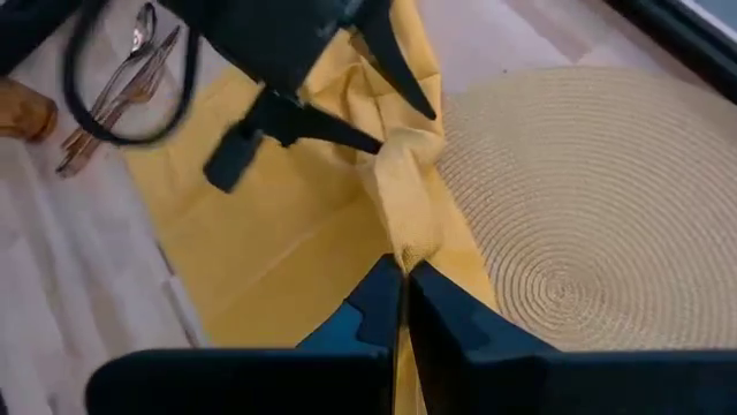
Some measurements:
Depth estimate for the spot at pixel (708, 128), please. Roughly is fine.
Maybe 28 cm.
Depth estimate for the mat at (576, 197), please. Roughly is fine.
Maybe 30 cm.
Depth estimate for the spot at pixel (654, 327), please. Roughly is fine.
Maybe 27 cm.
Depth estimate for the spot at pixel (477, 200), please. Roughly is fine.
Maybe 32 cm.
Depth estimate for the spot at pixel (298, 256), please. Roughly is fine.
Maybe 35 cm.
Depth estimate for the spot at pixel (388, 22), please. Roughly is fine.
Maybe 20 cm.
